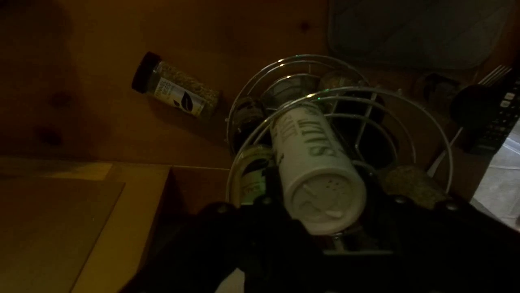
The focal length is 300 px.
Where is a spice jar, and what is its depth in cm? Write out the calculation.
Pixel: (161, 81)
Opposite edges: (168, 104), (183, 72)
Apparent size = √((183 - 168)² + (104 - 72)²) = 35 px
True size ≈ 3.8 cm
Depth = focal length × true size / apparent size = 300 × 3.8 / 35 = 32.6 cm
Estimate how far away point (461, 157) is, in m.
0.424
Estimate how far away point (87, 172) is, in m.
0.373
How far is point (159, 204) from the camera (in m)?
0.344
